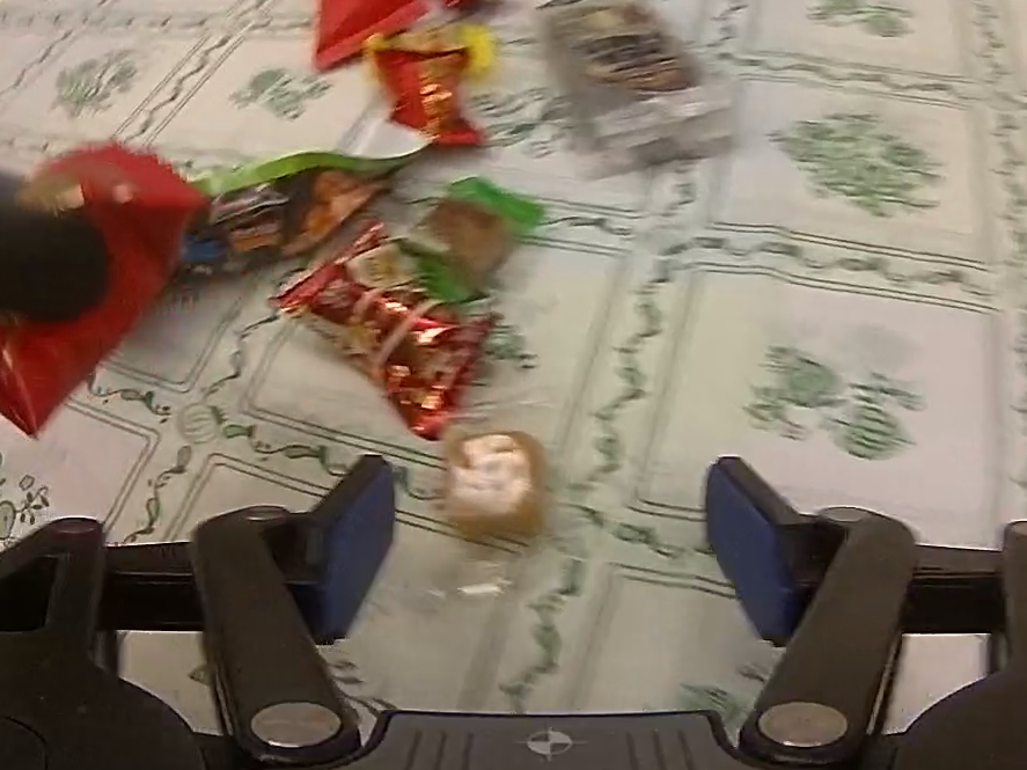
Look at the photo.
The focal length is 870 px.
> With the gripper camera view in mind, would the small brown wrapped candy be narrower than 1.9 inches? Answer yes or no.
yes
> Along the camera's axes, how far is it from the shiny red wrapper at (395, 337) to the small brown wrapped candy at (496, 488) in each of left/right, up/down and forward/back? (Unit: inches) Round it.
right 1 inch, down 1 inch, back 1 inch
